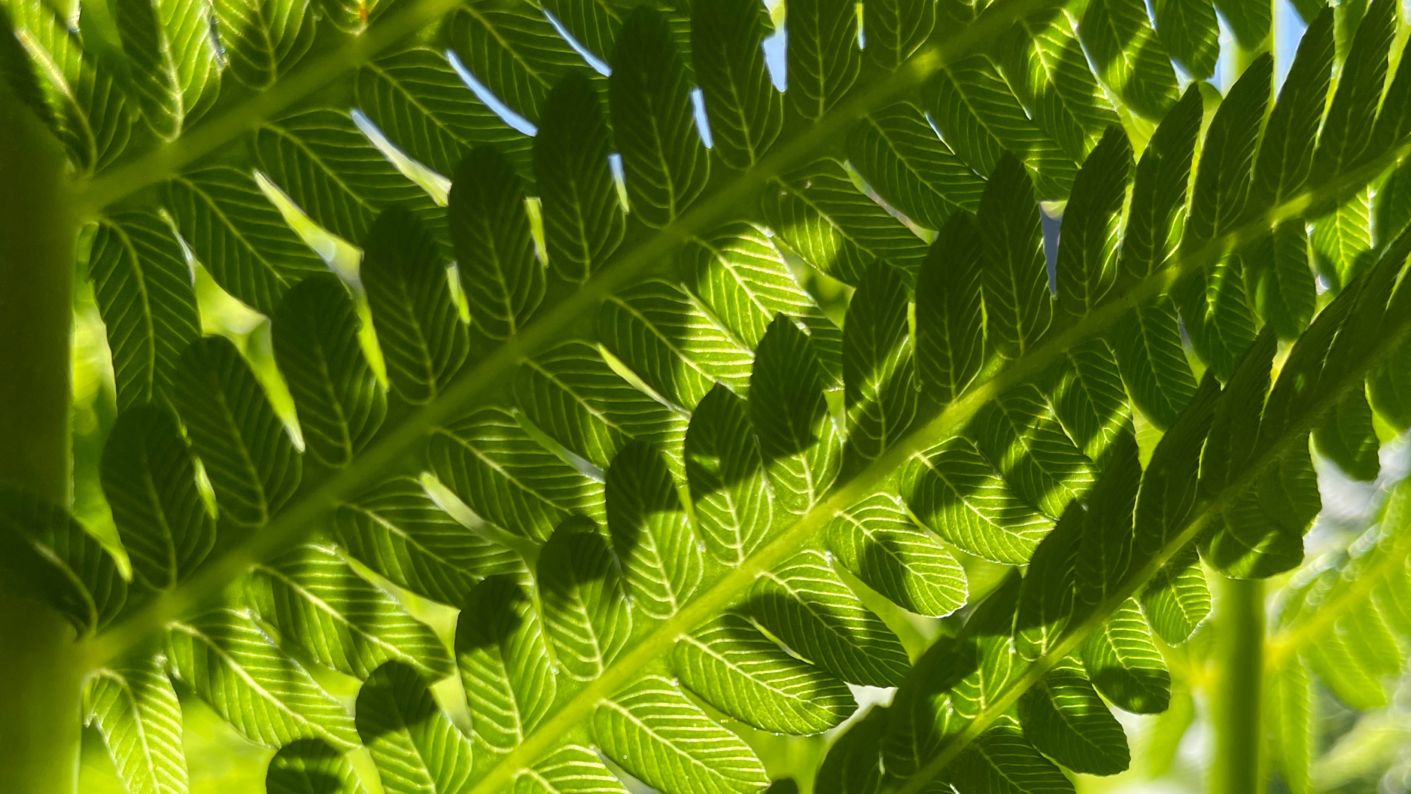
How wide should I open the fingers to get around the translucent leaf at column 340, row 615 (centimeters)?
Answer:
0.7 cm
I need the width of the green leaflet at column 576, row 181. I need it in centimeters.
Answer:
0.5 cm
From end to end, how long is the translucent leaf at column 340, row 615 (centimeters)?
Answer:
1.6 cm
how long is the green leaflet at column 576, row 181 actually, not in the image
I need it in centimeters.
Answer:
1.5 cm
